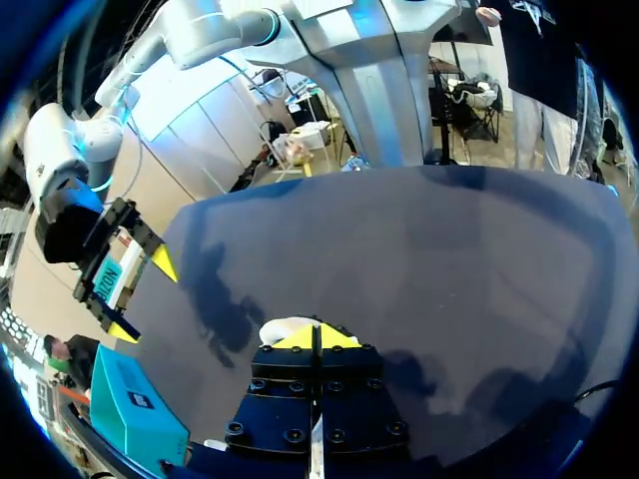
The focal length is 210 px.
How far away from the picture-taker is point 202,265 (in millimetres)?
488

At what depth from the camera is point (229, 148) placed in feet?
7.254

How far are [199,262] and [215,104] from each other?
2348 millimetres

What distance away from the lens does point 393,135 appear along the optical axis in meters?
0.602

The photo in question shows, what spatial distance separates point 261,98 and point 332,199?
2.815 meters

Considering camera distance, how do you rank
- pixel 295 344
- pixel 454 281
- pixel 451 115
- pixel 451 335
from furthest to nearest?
pixel 451 115 → pixel 454 281 → pixel 451 335 → pixel 295 344

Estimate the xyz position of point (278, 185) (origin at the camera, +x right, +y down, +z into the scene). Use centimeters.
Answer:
(-10.9, -16.2, 55.3)

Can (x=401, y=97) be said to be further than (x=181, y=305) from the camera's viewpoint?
Yes

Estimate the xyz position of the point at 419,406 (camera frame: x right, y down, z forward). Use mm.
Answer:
(117, 186, 167)

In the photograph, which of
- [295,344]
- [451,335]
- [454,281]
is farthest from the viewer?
[454,281]

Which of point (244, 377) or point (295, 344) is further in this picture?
point (244, 377)

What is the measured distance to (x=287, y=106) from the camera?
217.5 centimetres

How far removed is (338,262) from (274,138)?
255.6 centimetres

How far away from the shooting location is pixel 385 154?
2.217ft

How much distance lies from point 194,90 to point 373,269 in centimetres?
192.5

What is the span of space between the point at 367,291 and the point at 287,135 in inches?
93.46

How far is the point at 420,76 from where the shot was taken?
44.5 centimetres

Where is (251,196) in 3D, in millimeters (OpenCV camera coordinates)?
(-194, -140, 582)

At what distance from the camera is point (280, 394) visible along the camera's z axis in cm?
6.4

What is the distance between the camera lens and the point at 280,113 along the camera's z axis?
2420 millimetres

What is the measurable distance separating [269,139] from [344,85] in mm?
2226

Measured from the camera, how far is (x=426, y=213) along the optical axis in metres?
0.317

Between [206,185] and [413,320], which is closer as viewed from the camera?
[413,320]
